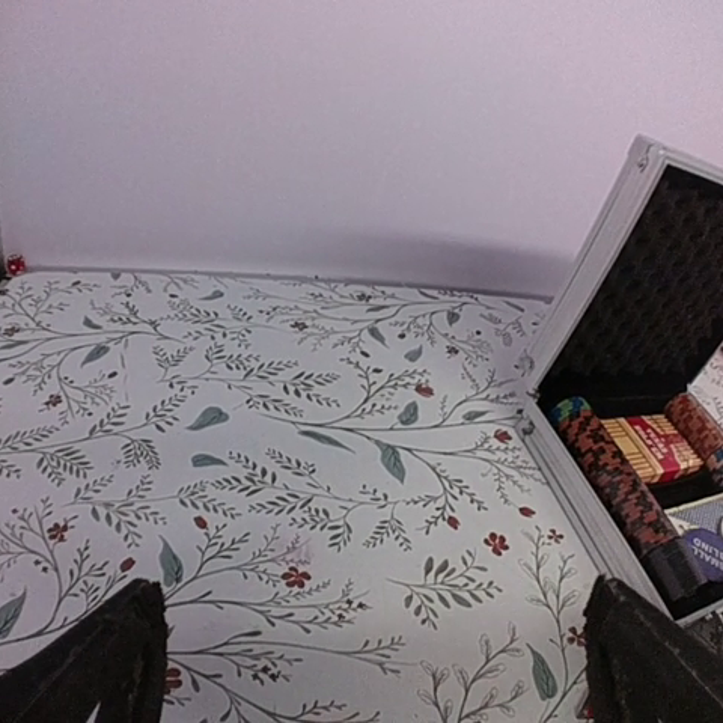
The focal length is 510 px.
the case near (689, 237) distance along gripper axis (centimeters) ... 25.7
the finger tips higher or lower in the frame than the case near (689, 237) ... lower
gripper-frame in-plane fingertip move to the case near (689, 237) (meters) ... right 0.222; up 0.028
